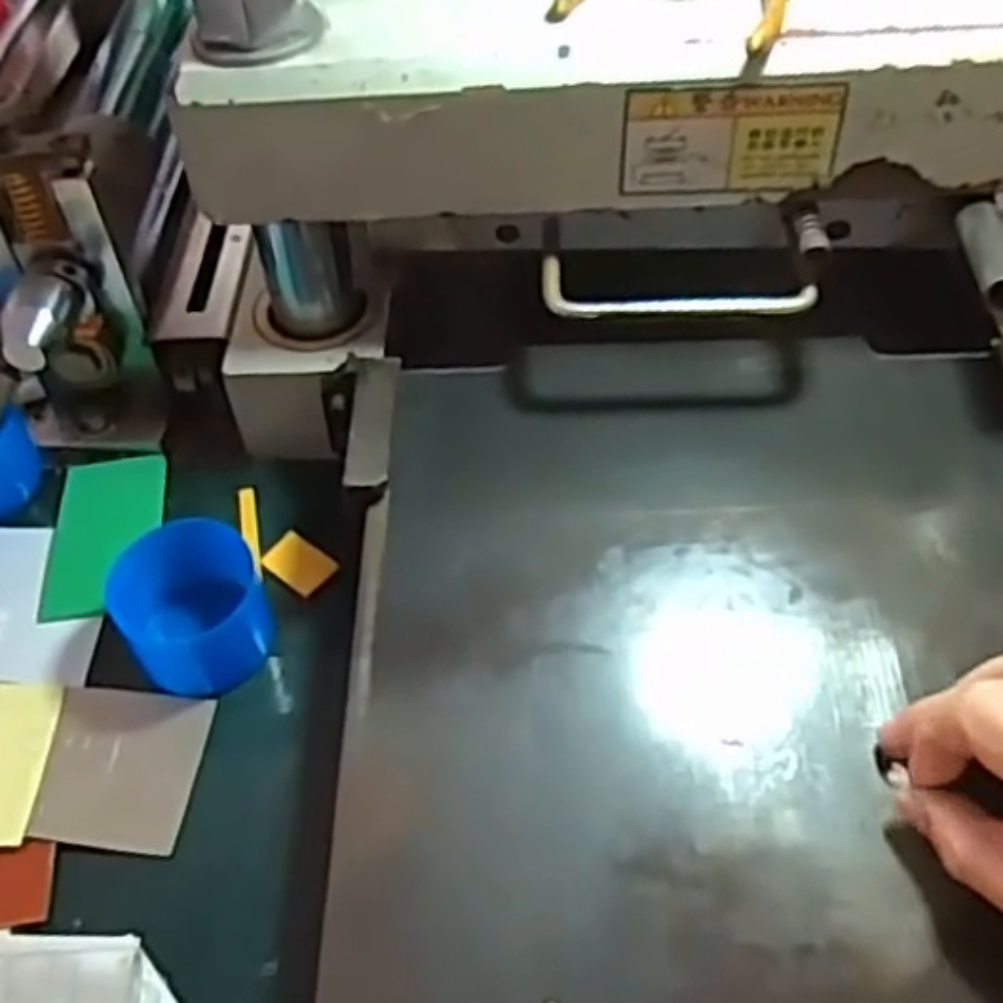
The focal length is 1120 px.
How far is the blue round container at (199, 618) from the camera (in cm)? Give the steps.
Edges: (188, 518), (189, 697)
Actual size ≈ 8.2 cm
Size in the image = sqrt((189 - 188)^2 + (697 - 518)^2) = 179 px
Distance = focal length * actual size / size in the image = 1120 * 8.2 / 179 = 51.3 cm
